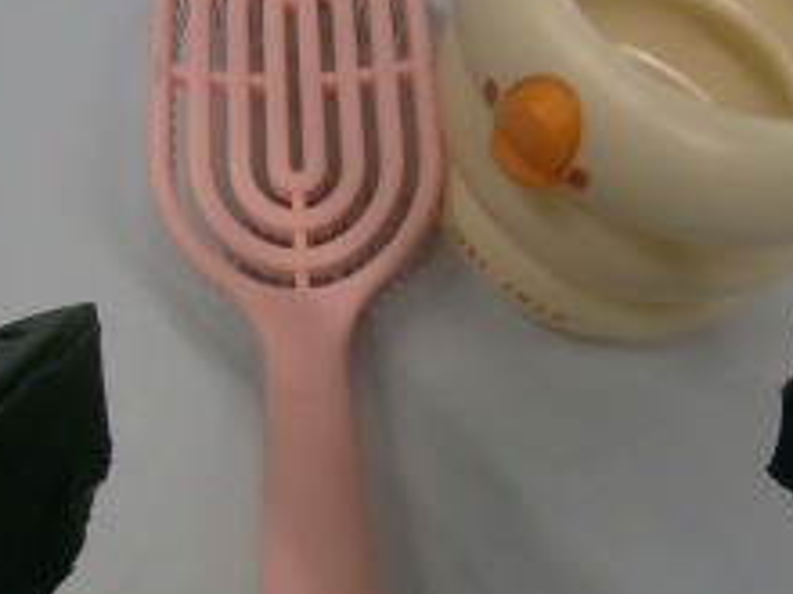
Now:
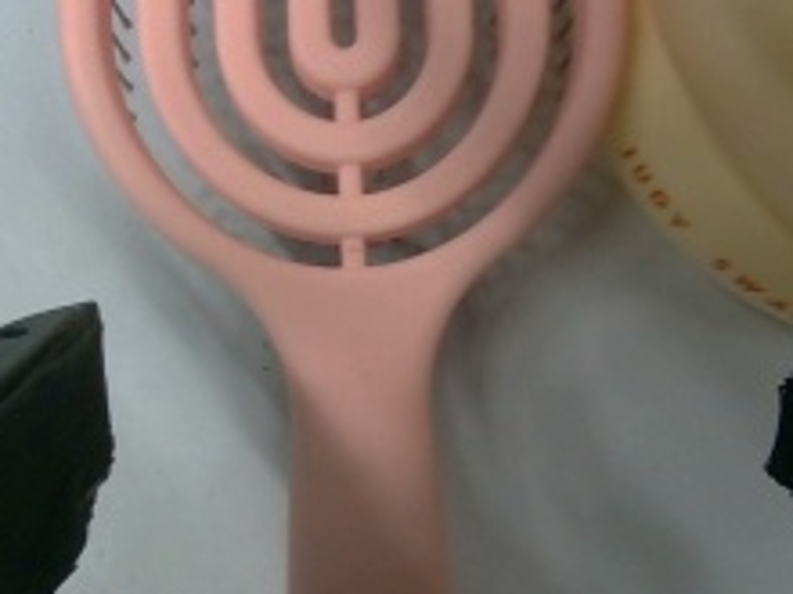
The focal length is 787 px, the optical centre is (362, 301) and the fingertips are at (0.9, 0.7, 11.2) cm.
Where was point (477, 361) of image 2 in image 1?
[377, 369]
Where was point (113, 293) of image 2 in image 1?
[151, 324]
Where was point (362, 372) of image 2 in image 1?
[307, 349]
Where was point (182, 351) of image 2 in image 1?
[194, 360]
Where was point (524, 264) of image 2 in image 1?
[405, 305]
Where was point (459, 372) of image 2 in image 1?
[368, 373]
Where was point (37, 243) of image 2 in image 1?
[105, 295]
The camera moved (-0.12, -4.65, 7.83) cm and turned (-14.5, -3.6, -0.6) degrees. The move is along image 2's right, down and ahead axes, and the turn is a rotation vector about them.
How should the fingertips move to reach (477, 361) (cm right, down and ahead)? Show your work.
Same point in image 1: (377, 369)
Lens distortion: small
Corrected for the turn = (377, 369) rotated by (14.5, 3.6, 0.6) degrees = (428, 169)
Parallax in y = 169 − 361 = -192 px
Pixels from centre = 169 − 301 = -132 px
Depth = (focal length × move down − pixels from centre × move ahead) ÷ parallax = (787 × (-4.65) − (-132) × 7.83) ÷ (-192) = (-3659.55 − (-1033.56)) ÷ (-192) = -2625.99 ÷ (-192) = 13.7 cm
Right of the camera = (x − centre x) × depth ÷ focal length = (477 − 362) × 13.7 ÷ 787 = 2.0 cm
Down from the camera = (y − centre y) × depth ÷ focal length = (361 − 301) × 13.7 ÷ 787 = 1.0 cm
Offset = (right, down, depth) − fingertips = (2.0, 1.0, 13.7) − (0.9, 0.7, 11.2) = (1.1, 0.3, 2.5) cm
Between the fingers? no
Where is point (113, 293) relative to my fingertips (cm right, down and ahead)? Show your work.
Same point in image 1: (151, 324)
Lens distortion: small
Corrected for the turn = (151, 324) rotated by (14.5, 3.6, 0.6) degrees = (200, 121)
Parallax in y = 121 − 293 = -172 px
Pixels from centre = 121 − 301 = -180 px
Depth = (focal length × move down − pixels from centre × move ahead) ÷ parallax = (787 × (-4.65) − (-180) × 7.83) ÷ (-172) = (-3659.55 − (-1409.4)) ÷ (-172) = -2250.15 ÷ (-172) = 13.1 cm
Right of the camera = (x − centre x) × depth ÷ focal length = (113 − 362) × 13.1 ÷ 787 = -4.1 cm
Down from the camera = (y − centre y) × depth ÷ focal length = (293 − 301) × 13.1 ÷ 787 = -0.1 cm
Offset = (right, down, depth) − fingertips = (-4.1, -0.1, 13.1) − (0.9, 0.7, 11.2) = (-5.0, -0.8, 1.9) cm
Between the fingers? no
